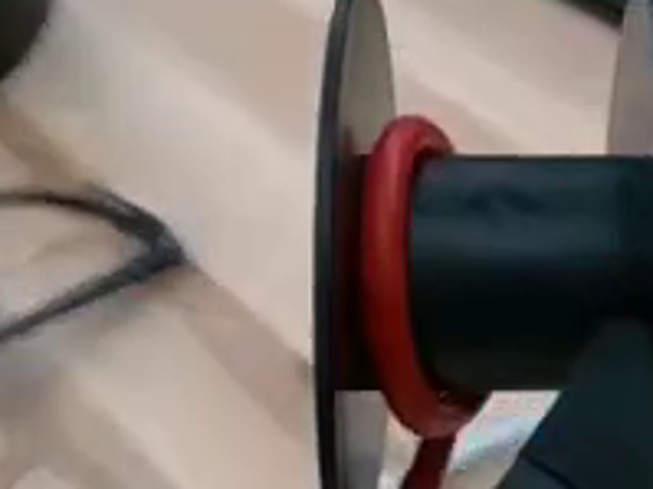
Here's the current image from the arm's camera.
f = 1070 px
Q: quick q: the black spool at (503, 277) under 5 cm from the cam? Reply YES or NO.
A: NO
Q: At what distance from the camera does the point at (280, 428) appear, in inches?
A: roughly 11.1 in
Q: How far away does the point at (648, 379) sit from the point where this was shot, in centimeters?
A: roughly 8.6 cm
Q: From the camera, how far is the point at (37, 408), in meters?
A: roughly 0.308 m
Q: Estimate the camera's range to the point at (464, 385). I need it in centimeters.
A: roughly 11.8 cm
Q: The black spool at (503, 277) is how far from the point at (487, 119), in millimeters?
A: roughly 218 mm
